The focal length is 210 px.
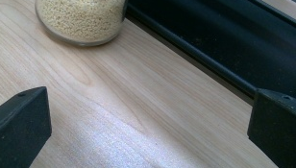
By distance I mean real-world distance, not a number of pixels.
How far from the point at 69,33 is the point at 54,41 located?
0.017m

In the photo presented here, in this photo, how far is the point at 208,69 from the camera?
0.183 meters

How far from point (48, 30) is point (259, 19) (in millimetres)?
204

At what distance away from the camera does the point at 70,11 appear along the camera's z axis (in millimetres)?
128

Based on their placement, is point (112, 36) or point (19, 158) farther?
point (112, 36)

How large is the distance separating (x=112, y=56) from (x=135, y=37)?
33 mm

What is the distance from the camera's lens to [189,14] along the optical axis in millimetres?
197

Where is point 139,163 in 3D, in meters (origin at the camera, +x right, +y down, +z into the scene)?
(-0.005, 0.043, 0.113)

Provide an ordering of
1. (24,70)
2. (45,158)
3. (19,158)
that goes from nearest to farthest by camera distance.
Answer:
1. (19,158)
2. (45,158)
3. (24,70)

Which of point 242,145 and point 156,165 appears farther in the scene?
point 242,145

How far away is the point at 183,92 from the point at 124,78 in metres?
0.045

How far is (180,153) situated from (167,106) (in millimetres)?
32

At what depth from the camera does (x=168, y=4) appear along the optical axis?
19.8 cm

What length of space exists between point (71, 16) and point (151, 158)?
0.328 feet

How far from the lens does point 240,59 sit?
182 mm

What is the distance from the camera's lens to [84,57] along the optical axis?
5.72 inches

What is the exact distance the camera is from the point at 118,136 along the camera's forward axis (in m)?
0.118

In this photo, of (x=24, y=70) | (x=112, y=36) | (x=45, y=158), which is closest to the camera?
(x=45, y=158)

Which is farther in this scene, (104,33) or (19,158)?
(104,33)

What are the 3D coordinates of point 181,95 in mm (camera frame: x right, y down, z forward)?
(24, 8, 155)

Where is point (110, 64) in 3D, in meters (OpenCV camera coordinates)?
(-0.028, -0.015, 0.150)

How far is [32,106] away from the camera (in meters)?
0.068

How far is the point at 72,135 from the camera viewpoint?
10.9cm
